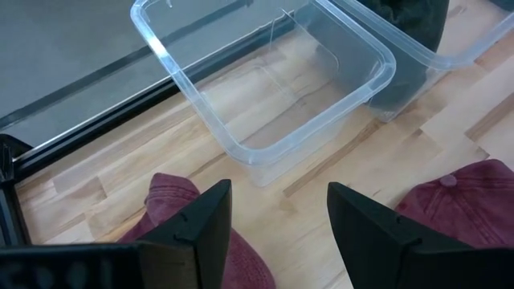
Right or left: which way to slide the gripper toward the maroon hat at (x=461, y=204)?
right

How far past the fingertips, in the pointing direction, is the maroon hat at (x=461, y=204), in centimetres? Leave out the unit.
17.0

